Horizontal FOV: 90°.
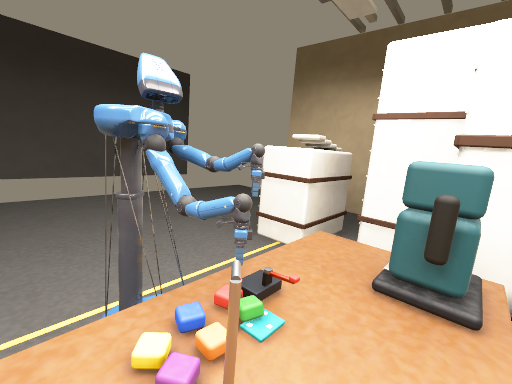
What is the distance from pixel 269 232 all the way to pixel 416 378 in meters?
3.26

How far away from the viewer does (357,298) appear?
1127 millimetres

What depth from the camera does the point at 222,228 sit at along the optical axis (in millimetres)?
4356

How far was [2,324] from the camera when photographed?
1840mm

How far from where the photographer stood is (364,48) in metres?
5.88

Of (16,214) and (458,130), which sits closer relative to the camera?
(458,130)

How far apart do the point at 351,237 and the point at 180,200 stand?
3924mm

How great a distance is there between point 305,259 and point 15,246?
11.715ft

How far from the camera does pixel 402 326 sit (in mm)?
962

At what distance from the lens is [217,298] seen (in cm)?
98.3

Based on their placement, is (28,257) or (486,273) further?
(28,257)

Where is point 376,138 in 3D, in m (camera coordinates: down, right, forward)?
(-0.610, 1.374, 2.905)

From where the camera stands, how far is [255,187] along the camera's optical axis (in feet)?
4.29

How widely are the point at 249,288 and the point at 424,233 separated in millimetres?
779

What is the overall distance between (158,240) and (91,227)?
3.891ft

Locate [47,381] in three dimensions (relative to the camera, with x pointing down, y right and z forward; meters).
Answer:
(0.477, -0.524, 0.641)

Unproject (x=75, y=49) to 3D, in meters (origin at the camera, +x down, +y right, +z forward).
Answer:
(-4.292, -5.436, 7.671)

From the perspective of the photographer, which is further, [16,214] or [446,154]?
[16,214]

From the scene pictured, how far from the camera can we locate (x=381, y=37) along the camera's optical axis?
5634 millimetres

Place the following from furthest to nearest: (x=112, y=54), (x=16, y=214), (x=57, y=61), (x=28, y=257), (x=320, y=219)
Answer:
(x=112, y=54), (x=57, y=61), (x=16, y=214), (x=320, y=219), (x=28, y=257)

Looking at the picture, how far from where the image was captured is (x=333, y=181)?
4.08 metres

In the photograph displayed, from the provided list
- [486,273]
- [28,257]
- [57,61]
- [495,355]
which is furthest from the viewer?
[57,61]

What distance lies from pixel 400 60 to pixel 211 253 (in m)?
3.10
